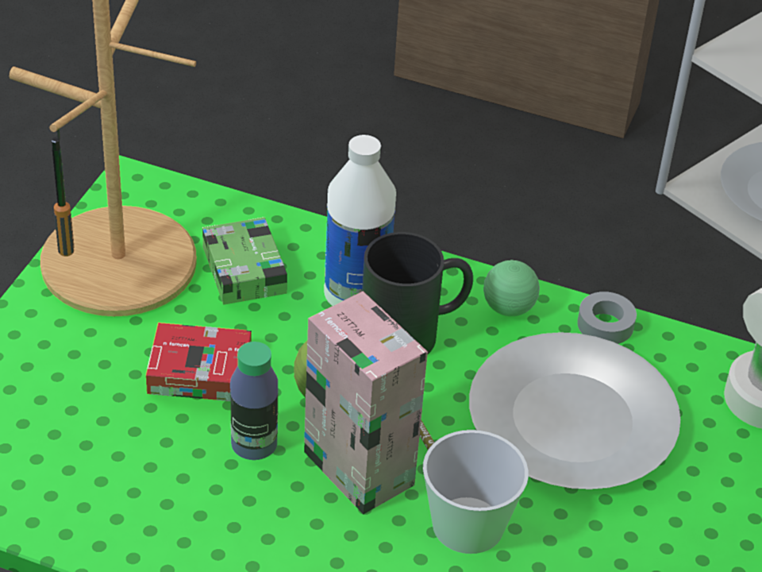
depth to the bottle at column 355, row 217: 1.68m
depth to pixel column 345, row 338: 1.49m
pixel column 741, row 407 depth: 1.68m
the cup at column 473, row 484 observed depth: 1.59m
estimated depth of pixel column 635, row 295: 2.73m
